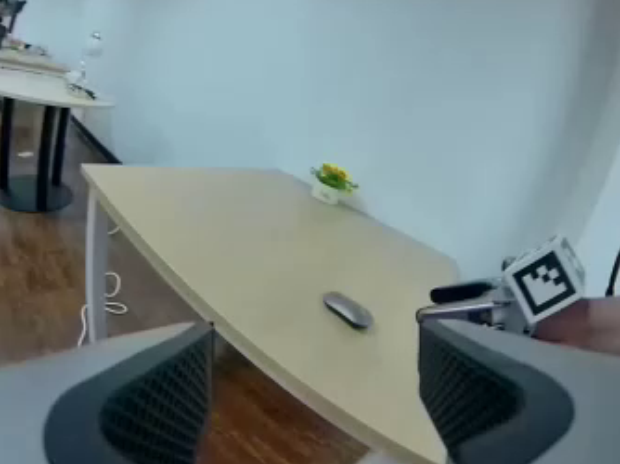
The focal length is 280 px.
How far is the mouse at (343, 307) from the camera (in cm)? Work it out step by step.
Real span ≈ 10.9 cm
Edges: (323, 294), (369, 325)
Span in pixels = √((369 − 323)² + (325 − 294)²) = 55 px
Distance = focal length × real span / span in pixels = 280 × 10.9 / 55 = 55.5 cm
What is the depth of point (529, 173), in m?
1.018
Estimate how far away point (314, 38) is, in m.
1.402
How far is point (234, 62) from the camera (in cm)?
165.5
